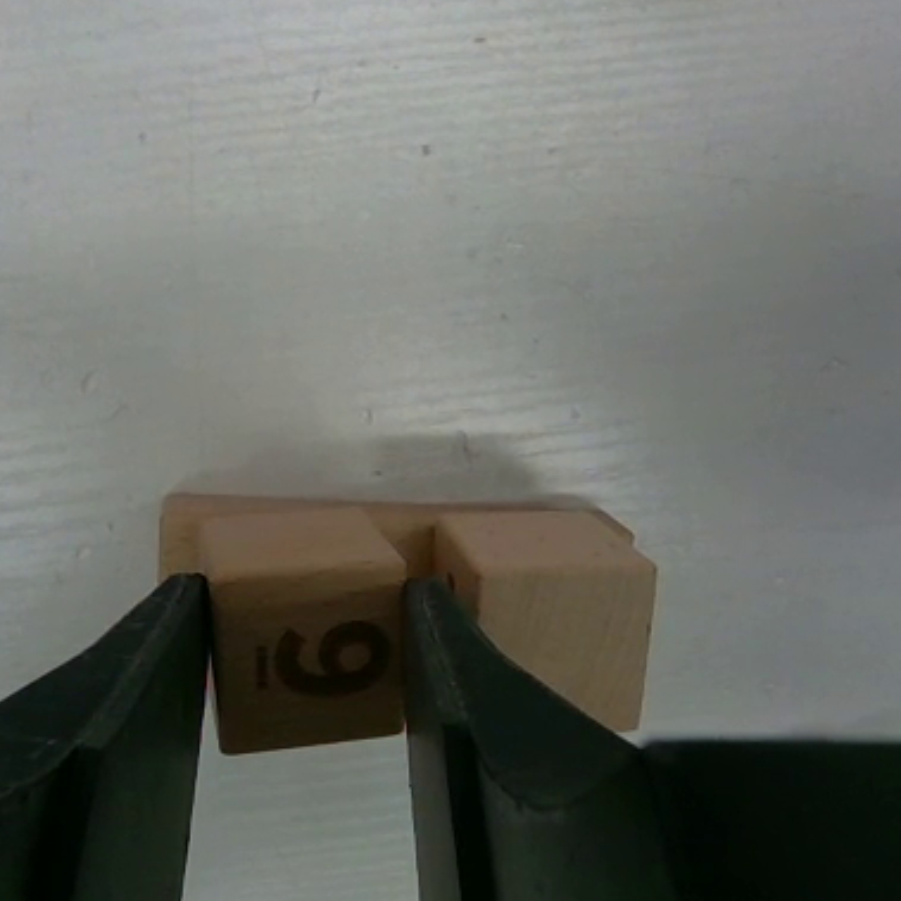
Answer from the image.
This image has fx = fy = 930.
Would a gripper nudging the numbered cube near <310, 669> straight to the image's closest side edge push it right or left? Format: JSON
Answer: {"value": "left"}
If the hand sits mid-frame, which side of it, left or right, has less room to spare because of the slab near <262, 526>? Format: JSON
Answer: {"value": "left"}
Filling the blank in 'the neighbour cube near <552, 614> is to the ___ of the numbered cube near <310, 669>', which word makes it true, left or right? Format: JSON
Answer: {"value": "right"}
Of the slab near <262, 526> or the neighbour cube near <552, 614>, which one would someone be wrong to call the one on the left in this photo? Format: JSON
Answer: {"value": "the neighbour cube"}
